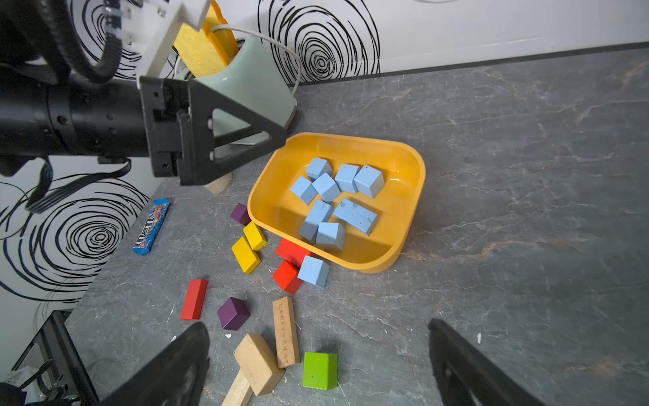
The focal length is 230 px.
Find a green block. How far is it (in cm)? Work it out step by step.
Position in the image: (320, 370)
Edge pixels: (303, 370), (337, 372)
Size in pixels = √((337 - 303)² + (372 - 370)²) = 34 px
Physical size ≈ 3.8 cm
Distance from the camera = focal length × physical size / size in pixels = 230 × 3.8 / 34 = 25.7 cm
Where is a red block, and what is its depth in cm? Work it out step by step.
Position in the image: (287, 275)
Edge pixels: (277, 269), (300, 286)
Size in pixels = √((300 - 277)² + (286 - 269)²) = 29 px
Physical size ≈ 4.0 cm
Distance from the camera = focal length × physical size / size in pixels = 230 × 4.0 / 29 = 31.7 cm
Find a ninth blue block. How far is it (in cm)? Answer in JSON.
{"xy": [313, 270], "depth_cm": 30.0}
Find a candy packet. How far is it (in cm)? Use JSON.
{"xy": [152, 226], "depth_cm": 54.4}
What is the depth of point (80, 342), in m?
0.47
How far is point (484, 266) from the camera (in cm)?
25.1
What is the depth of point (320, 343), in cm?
28.3
